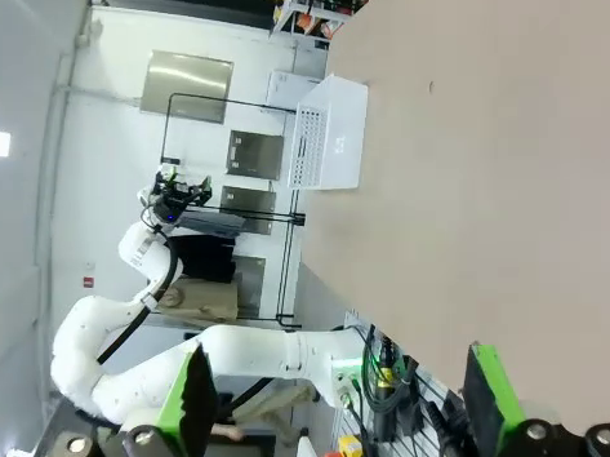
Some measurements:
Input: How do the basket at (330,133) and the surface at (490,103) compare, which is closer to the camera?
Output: surface at (490,103)
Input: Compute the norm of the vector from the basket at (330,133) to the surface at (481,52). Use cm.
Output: 35.8
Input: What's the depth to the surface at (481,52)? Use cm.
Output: 48.2
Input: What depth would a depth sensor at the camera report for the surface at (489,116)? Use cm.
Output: 46.4
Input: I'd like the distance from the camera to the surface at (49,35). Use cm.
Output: 310.2
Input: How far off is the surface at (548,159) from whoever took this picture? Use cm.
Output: 37.2
